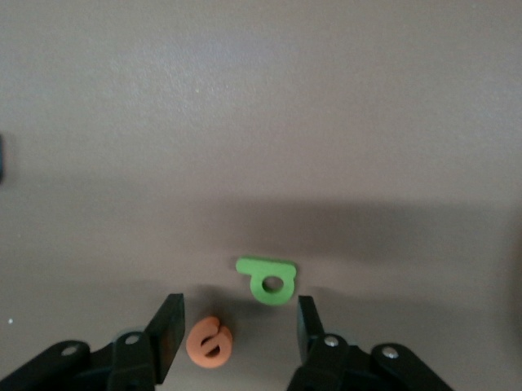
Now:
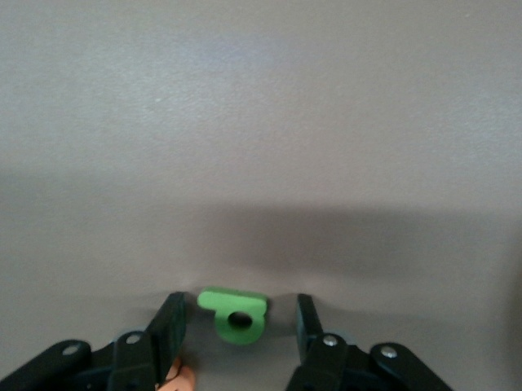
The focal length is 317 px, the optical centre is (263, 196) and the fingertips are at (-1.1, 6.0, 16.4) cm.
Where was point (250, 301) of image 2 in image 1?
[281, 267]
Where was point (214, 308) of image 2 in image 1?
[250, 273]
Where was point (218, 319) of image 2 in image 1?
[253, 283]
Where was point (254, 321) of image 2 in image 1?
[285, 283]
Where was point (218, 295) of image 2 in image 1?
[253, 261]
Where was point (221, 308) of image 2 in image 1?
[256, 272]
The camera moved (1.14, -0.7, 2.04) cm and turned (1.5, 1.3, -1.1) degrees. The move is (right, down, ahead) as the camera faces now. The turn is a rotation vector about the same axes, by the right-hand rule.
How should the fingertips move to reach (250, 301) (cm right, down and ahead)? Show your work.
In image 1: (281, 267)
Lens distortion: small
Without the rotation = (281, 267) rotated by (-1.5, -1.3, 1.1) degrees = (272, 276)
Shift in y = 276 - 301 = -25 px
Pixels from centre = 276 - 196 = 80 px
Depth = (focal length * move down - pixels from centre * move ahead) / shift = (317 * (-0.7) - 80 * 2.04) / (-25) = (-221.9 - 163.2) / (-25) = -385.1 / (-25) = 15.4 cm
Right of the camera = (x - centre x) * depth / focal length = (250 - 263) * 15.4 / 317 = -0.6 cm
Down from the camera = (y - centre y) * depth / focal length = (301 - 196) * 15.4 / 317 = 5.1 cm
From the fingertips = (right, down, depth) - fingertips = (-0.6, 5.1, 15.4) - (-1.1, 6.0, 16.4) = (0.5, -0.9, -1.0) cm
Would the fingertips close on that exact spot? yes
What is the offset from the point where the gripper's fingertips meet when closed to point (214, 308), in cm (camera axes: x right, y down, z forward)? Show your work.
In image 1: (250, 273)
Lens distortion: small
Without the rotation = (250, 273) rotated by (-1.5, -1.3, 1.1) degrees = (241, 282)
Shift in x = 241 - 214 = 27 px
Pixels from centre = 241 - 263 = -22 px
Depth = (focal length * move right - pixels from centre * move ahead) / shift = (317 * 1.14 - (-22) * 2.04) / 27 = (361.38 - (-44.88)) / 27 = 406.26 / 27 = 15.0 cm
Right of the camera = (x - centre x) * depth / focal length = (214 - 263) * 15.0 / 317 = -2.3 cm
Down from the camera = (y - centre y) * depth / focal length = (308 - 196) * 15.0 / 317 = 5.3 cm
From the fingertips = (right, down, depth) - fingertips = (-2.3, 5.3, 15.0) - (-1.1, 6.0, 16.4) = (-1.2, -0.7, -1.4) cm
Would the fingertips close on that exact spot? yes
